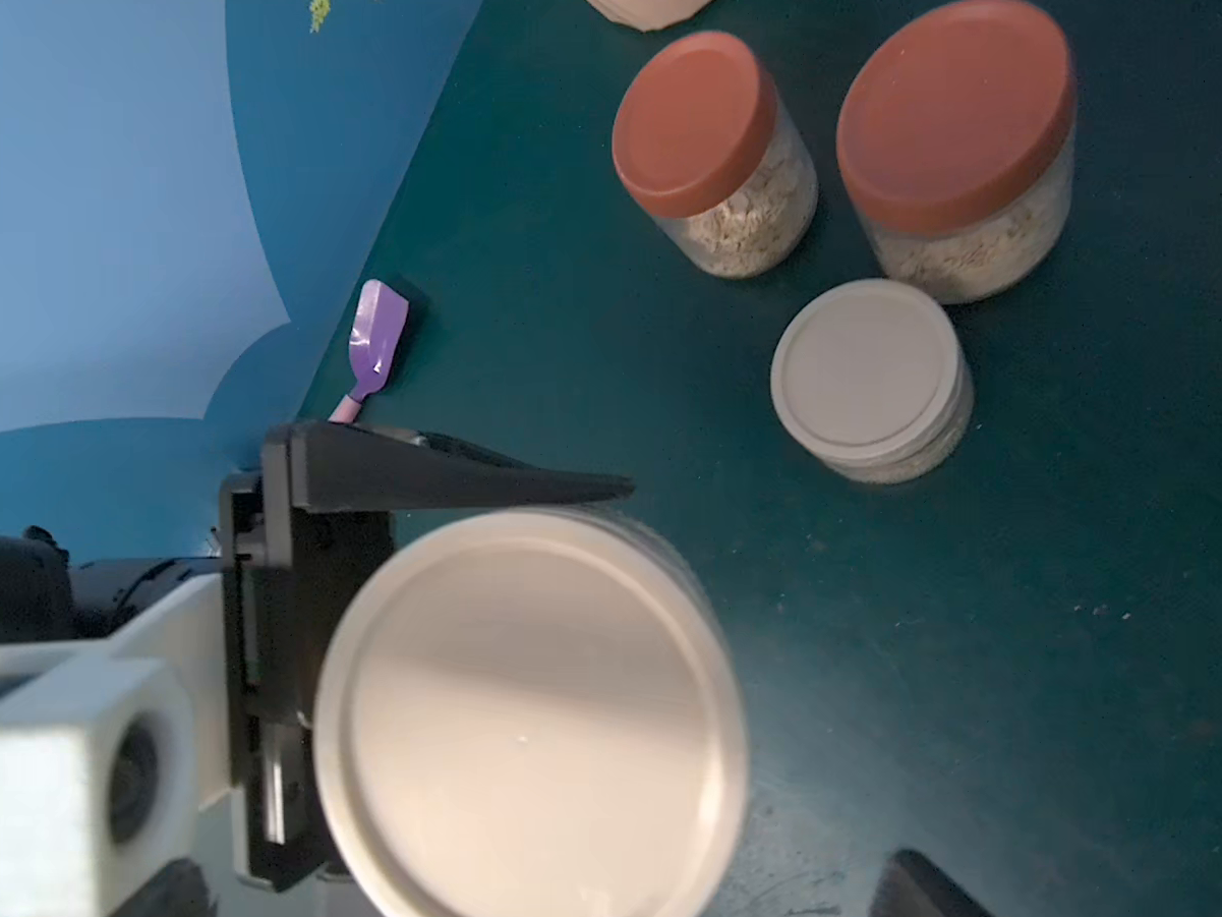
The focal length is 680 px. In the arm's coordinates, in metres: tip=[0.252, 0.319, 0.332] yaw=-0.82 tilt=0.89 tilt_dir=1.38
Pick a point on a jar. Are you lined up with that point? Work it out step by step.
Jar: pixel (710, 157)
Spot straight below the gripper: (619, 861)
Error right in the picture: about -0.039 m (measured parallel to the ground, though from here the point appears right of the landing spot)
Error up in the picture: about 0.256 m
Picture right, in the arm's axes = (cos(yaw), sin(yaw)) = (cos(-0.82), sin(-0.82)) = (0.682, -0.731)
Picture up, in the arm's axes = (-sin(yaw), cos(yaw)) = (0.731, 0.682)
Move = error right * picture right + error up * picture up = -0.039 * (0.682, -0.731) + 0.256 * (0.731, 0.682) = (0.161, 0.203) m
Goal = tip + move = (0.252, 0.319) + (0.161, 0.203) = (0.413, 0.522) m
Length of the move = sqrt(0.161^2 + 0.203^2) = 0.259 m
Lined up (within 0.02 m)? 0.259 >= 0.02, so no
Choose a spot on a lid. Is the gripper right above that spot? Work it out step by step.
Lid: pixel (954, 123)
Spot straight below the gripper: (619, 861)
Error right in the picture: about 0.059 m
Error up in the picture: about 0.225 m
Picture right, in the arm's axes = (cos(yaw), sin(yaw)) = (cos(-0.82), sin(-0.82)) = (0.682, -0.731)
Picture up, in the arm's axes = (-sin(yaw), cos(yaw)) = (0.731, 0.682)
Move = error right * picture right + error up * picture up = 0.059 * (0.682, -0.731) + 0.225 * (0.731, 0.682) = (0.205, 0.110) m
Goal = tip + move = (0.252, 0.319) + (0.205, 0.110) = (0.457, 0.429) m
Length of the move = sqrt(0.205^2 + 0.110^2) = 0.233 m
Lined up (within 0.02 m)? 0.233 >= 0.02, so no
